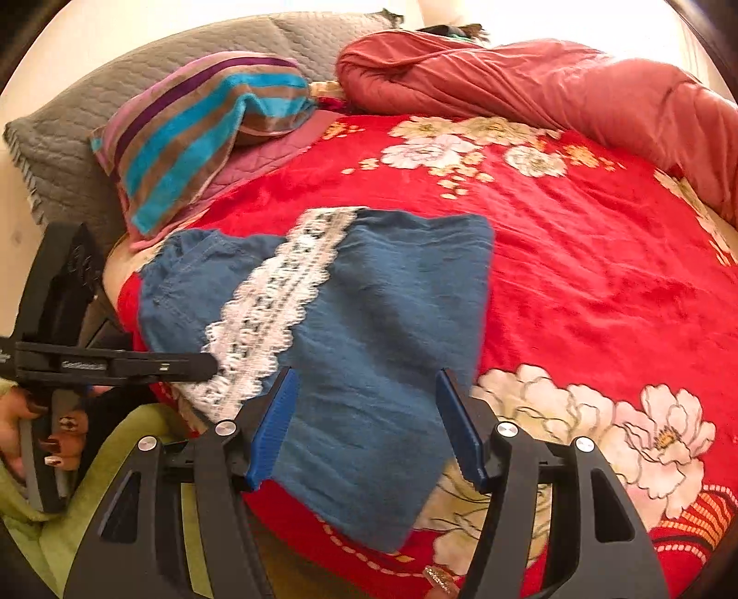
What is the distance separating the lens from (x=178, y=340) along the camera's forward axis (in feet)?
0.643

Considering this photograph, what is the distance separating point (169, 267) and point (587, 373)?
36.0cm

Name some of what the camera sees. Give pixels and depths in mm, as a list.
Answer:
- red floral plush blanket (577,277): 184 mm

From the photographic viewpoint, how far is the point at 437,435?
0.125 metres

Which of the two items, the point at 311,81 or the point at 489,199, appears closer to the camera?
the point at 489,199

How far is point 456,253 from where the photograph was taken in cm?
19.9

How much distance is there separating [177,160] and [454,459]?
629mm

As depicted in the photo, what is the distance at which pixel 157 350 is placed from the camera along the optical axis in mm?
184

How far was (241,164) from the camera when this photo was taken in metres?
0.549

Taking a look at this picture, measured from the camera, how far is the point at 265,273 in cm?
21.9

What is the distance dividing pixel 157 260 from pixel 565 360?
376 mm

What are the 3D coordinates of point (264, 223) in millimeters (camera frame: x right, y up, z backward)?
(-134, 107, -349)

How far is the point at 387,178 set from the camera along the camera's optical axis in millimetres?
358

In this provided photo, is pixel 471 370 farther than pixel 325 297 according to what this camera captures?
No

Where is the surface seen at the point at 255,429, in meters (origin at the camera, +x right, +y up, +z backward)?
(-0.034, -0.038, -0.076)

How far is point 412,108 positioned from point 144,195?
26.08 inches

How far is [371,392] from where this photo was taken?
0.496 feet

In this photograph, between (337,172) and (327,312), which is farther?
(337,172)
